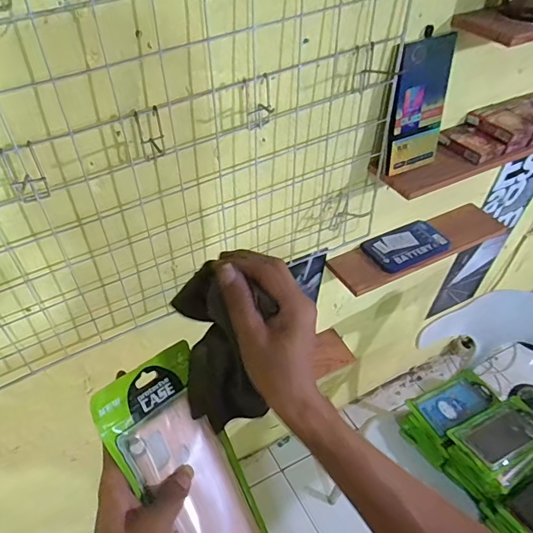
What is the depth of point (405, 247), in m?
0.90
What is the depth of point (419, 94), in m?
0.67
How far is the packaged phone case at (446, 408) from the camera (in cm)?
102.5
